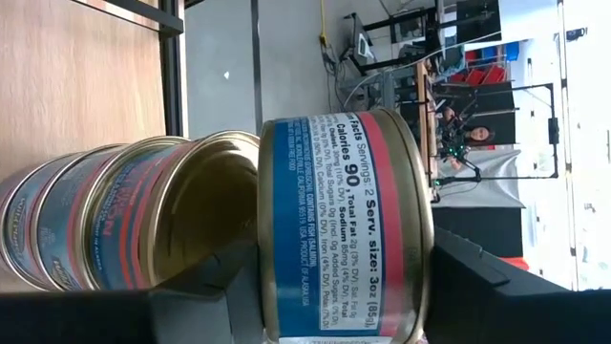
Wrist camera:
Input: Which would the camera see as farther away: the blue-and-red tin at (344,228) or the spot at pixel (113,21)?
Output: spot at pixel (113,21)
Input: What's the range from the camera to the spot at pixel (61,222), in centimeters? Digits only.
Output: 12.9
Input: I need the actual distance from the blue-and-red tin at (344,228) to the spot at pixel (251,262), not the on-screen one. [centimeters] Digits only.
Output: 2.4
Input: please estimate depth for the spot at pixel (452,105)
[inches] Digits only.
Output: 132.2
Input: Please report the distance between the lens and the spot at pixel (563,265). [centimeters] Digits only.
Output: 366.8
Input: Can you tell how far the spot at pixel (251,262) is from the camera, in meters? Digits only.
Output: 0.073
